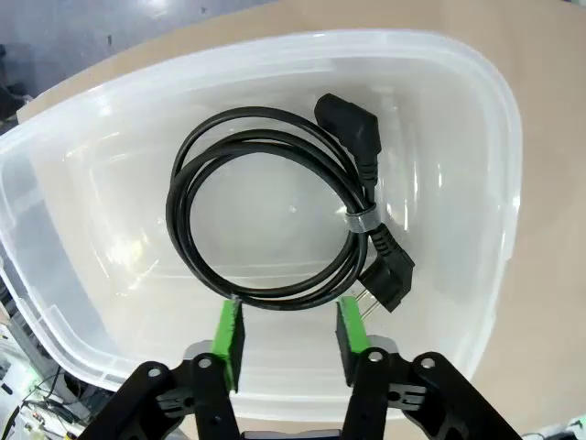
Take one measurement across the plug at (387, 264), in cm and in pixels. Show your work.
True span ≈ 3.8 cm
Edge pixels: (365, 288), (403, 249)
Apparent span = √((403 − 365)² + (288 − 249)²) = 54 px
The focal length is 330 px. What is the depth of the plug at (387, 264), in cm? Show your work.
Depth = focal length × true span / apparent span = 330 × 3.8 / 54 = 23.2 cm
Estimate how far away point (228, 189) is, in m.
0.245
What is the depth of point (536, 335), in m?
0.279
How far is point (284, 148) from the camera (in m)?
0.201
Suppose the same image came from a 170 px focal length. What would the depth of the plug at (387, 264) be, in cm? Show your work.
Depth = focal length × true span / apparent span = 170 × 3.8 / 54 = 12.0 cm
